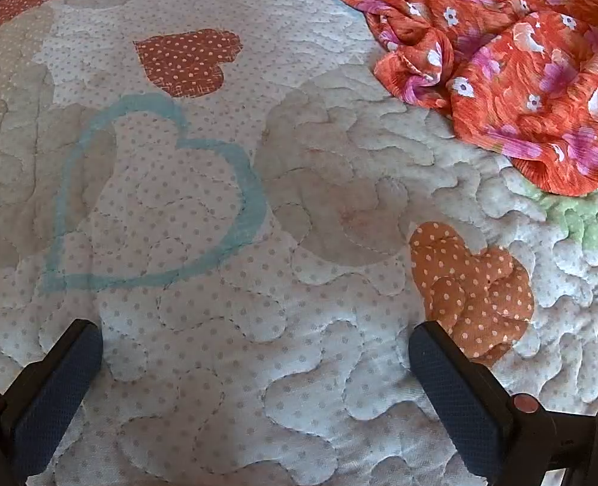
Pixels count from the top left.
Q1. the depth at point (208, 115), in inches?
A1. 5.9 in.

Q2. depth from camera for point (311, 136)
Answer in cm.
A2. 15.2 cm.

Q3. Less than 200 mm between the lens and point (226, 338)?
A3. Yep.

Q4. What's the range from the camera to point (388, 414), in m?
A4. 0.102 m.

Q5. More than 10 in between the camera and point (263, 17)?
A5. Nope.

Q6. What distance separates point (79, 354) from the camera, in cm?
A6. 8.5 cm.

